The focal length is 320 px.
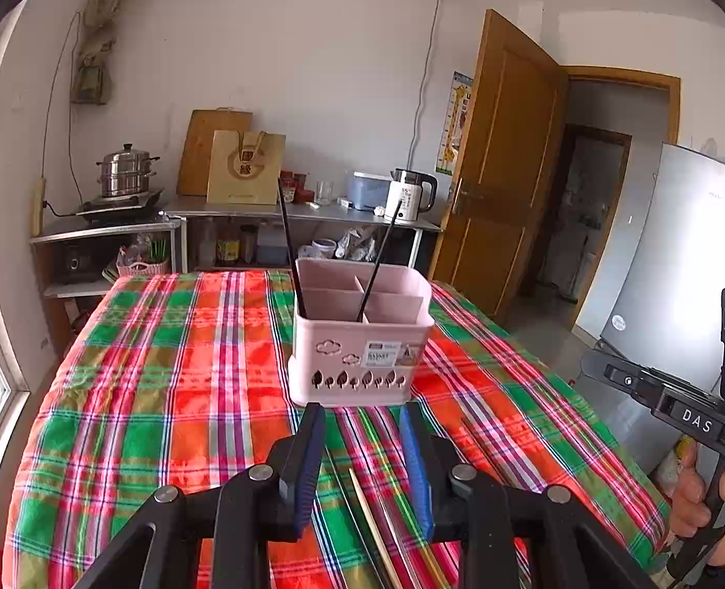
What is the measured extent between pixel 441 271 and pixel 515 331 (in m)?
1.164

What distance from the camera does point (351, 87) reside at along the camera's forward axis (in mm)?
1423

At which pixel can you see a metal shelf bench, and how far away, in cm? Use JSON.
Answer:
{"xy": [307, 215], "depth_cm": 122.8}

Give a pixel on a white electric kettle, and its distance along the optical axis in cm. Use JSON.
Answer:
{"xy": [411, 200], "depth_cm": 132.3}

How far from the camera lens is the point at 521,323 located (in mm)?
2497

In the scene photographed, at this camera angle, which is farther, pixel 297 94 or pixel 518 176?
pixel 518 176

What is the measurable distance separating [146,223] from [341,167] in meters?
1.018

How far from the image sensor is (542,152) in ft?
5.019

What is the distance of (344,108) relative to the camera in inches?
57.65

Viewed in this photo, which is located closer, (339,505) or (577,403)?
(339,505)

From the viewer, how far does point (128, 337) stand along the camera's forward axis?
36.8cm

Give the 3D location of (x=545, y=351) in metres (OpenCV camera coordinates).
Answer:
(1.410, 0.403, 2.137)

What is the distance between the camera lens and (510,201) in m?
1.578

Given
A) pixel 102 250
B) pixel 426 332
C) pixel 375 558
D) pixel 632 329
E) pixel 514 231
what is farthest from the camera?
pixel 514 231

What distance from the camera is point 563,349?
7.309 ft

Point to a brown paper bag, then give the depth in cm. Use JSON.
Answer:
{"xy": [247, 166], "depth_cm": 120.3}

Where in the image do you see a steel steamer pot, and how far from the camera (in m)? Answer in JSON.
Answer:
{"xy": [125, 171], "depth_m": 0.960}

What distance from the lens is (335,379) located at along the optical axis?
0.335 meters

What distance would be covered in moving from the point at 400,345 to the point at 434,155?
1.716m

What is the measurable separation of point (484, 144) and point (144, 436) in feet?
5.286

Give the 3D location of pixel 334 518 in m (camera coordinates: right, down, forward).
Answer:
(-0.024, 0.184, 0.216)
